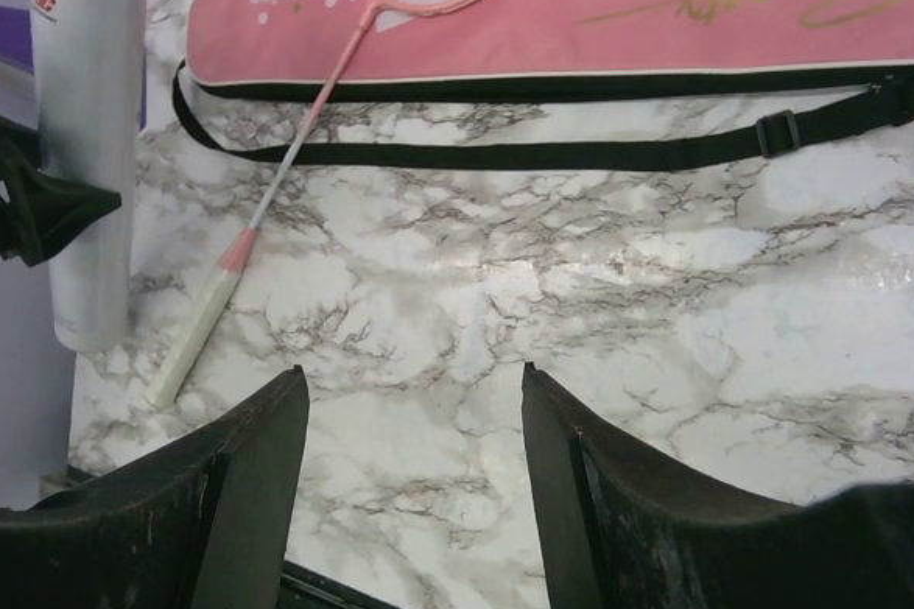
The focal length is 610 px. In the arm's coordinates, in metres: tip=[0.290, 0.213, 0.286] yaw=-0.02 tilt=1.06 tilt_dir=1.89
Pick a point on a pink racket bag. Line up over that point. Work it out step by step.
Pink racket bag: at (615, 13)
Spot straight below the gripper: (651, 368)
Offset right in the image ≈ -0.006 m
Offset up in the image ≈ 0.224 m
Image right, in the arm's axes = (cos(yaw), sin(yaw)) = (cos(-0.02), sin(-0.02)) = (1.000, -0.020)
Image up, in the arm's axes = (-sin(yaw), cos(yaw)) = (0.020, 1.000)
Move = offset right × image right + offset up × image up = -0.006 × (1.000, -0.020) + 0.224 × (0.020, 1.000) = (-0.002, 0.224) m
Target = tip + move = (0.290, 0.213) + (-0.002, 0.224) = (0.288, 0.437) m
Length of the move = √((-0.002)² + 0.224²) = 0.224 m
Lined up to begin with (within 0.02 m)? 0.224 ≥ 0.02, so no
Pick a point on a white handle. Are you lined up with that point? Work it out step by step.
White handle: at (221, 282)
Spot straight below the gripper: (651, 368)
Offset right in the image ≈ -0.365 m
Offset up in the image ≈ 0.079 m
Image right, in the arm's axes = (cos(yaw), sin(yaw)) = (cos(-0.02), sin(-0.02)) = (1.000, -0.020)
Image up, in the arm's axes = (-sin(yaw), cos(yaw)) = (0.020, 1.000)
Move = offset right × image right + offset up × image up = -0.365 × (1.000, -0.020) + 0.079 × (0.020, 1.000) = (-0.363, 0.086) m
Target = tip + move = (0.290, 0.213) + (-0.363, 0.086) = (-0.073, 0.299) m
Length of the move = √((-0.363)² + 0.086²) = 0.373 m
Lined up (within 0.02 m)? 0.373 ≥ 0.02, so no
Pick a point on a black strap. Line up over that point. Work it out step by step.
Black strap: at (899, 98)
Spot straight below the gripper: (651, 368)
Offset right in the image ≈ 0.133 m
Offset up in the image ≈ 0.138 m
Image right, in the arm's axes = (cos(yaw), sin(yaw)) = (cos(-0.02), sin(-0.02)) = (1.000, -0.020)
Image up, in the arm's axes = (-sin(yaw), cos(yaw)) = (0.020, 1.000)
Move = offset right × image right + offset up × image up = 0.133 × (1.000, -0.020) + 0.138 × (0.020, 1.000) = (0.136, 0.135) m
Target = tip + move = (0.290, 0.213) + (0.136, 0.135) = (0.426, 0.348) m
Length of the move = √(0.136² + 0.135²) = 0.192 m
Lined up to begin with (within 0.02 m)? 0.192 ≥ 0.02, so no
